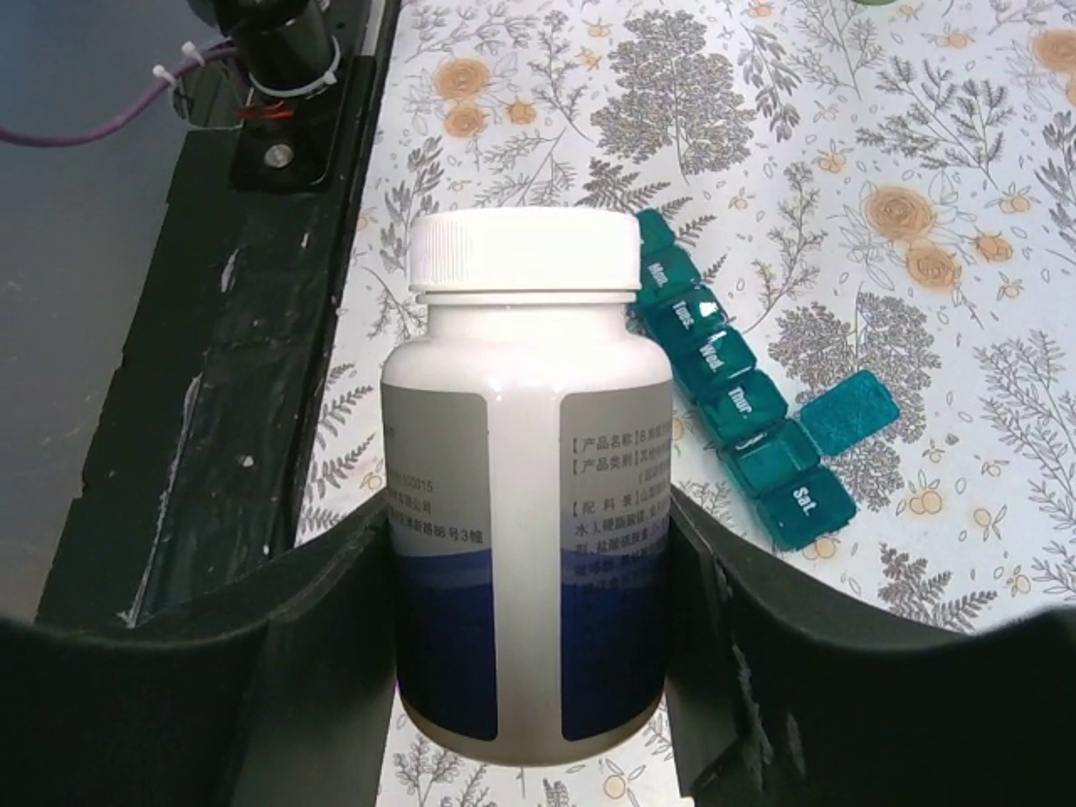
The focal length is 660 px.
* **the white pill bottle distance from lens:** 3.7 inches
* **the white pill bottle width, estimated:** 1.8 inches
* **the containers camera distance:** 13.0 inches
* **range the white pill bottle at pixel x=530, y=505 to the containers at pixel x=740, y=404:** 10.1 inches
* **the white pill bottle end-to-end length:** 3.4 inches
